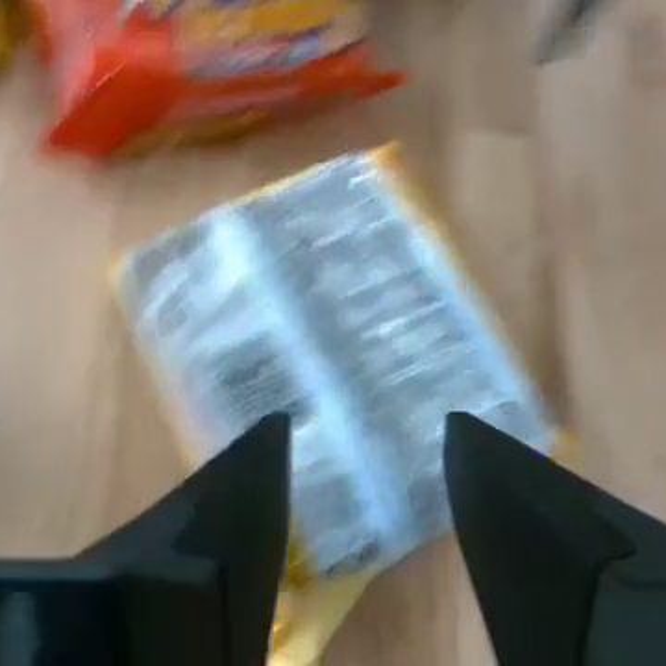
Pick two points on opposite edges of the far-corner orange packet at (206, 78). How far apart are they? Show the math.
True span: about 13.1 cm
Edge pixels: (54, 78), (400, 78)
Span in the image = 400 - 54 = 346 px
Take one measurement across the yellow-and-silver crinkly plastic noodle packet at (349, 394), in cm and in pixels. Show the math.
True span: about 12.4 cm
Edge pixels: (263, 189), (413, 548)
Span in the image = sqrt((413 - 263)^2 + (548 - 189)^2) = 389 px
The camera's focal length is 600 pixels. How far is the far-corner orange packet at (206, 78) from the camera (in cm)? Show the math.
Depth = focal length * true span / span in the image = 600 * 13.1 / 346 = 22.7 cm
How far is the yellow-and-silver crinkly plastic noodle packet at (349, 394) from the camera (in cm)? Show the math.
Depth = focal length * true span / span in the image = 600 * 12.4 / 389 = 19.1 cm
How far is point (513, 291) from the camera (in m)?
0.234
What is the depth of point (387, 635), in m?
0.184
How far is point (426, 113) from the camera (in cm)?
26.2
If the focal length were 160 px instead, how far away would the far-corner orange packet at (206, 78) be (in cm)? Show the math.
Depth = focal length * true span / span in the image = 160 * 13.1 / 346 = 6.1 cm
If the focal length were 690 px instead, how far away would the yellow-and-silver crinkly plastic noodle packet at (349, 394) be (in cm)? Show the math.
Depth = focal length * true span / span in the image = 690 * 12.4 / 389 = 22.0 cm
